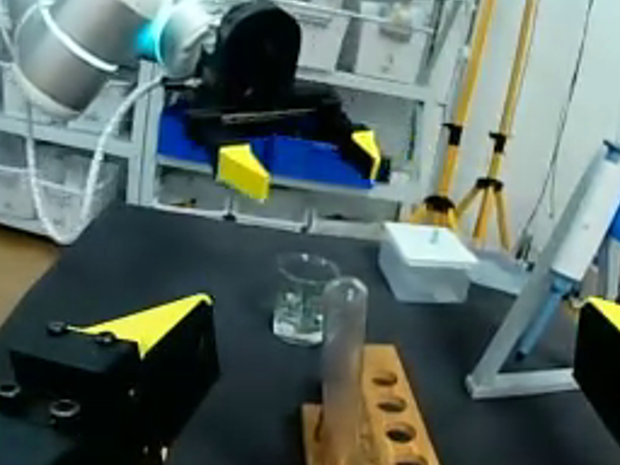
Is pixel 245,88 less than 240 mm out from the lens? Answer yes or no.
No

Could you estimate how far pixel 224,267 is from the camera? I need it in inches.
About 26.8 in

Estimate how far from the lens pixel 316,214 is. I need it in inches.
About 91.7 in

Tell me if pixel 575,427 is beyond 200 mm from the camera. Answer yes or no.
Yes

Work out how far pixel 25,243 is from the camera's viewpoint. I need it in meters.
About 2.058 m

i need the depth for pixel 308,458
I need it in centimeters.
About 37.4 cm

